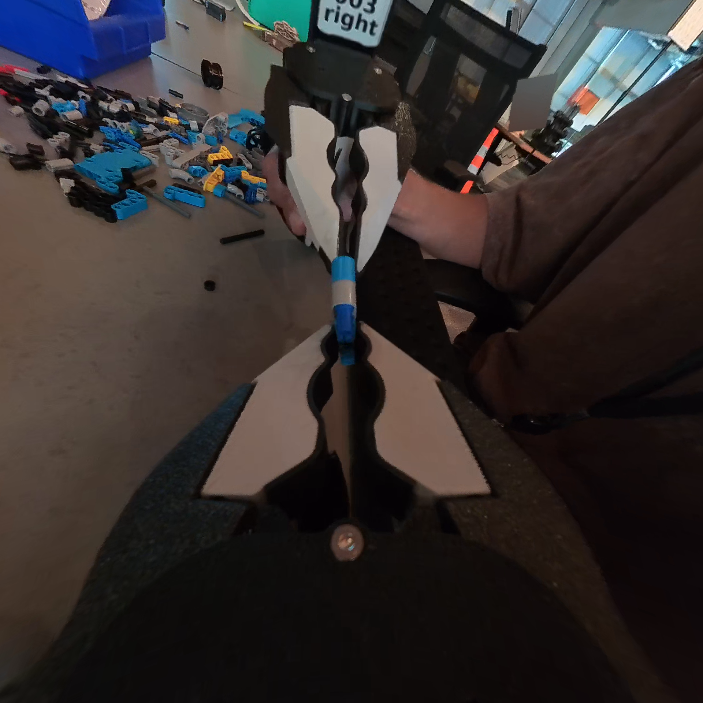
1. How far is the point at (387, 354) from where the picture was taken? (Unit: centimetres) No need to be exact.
11 centimetres
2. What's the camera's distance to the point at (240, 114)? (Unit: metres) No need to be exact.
0.43 metres
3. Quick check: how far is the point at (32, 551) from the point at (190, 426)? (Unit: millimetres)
68 millimetres
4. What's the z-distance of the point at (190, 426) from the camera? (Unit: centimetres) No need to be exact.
16 centimetres
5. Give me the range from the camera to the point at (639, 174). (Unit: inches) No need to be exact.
10 inches
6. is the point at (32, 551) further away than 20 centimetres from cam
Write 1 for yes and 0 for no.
0
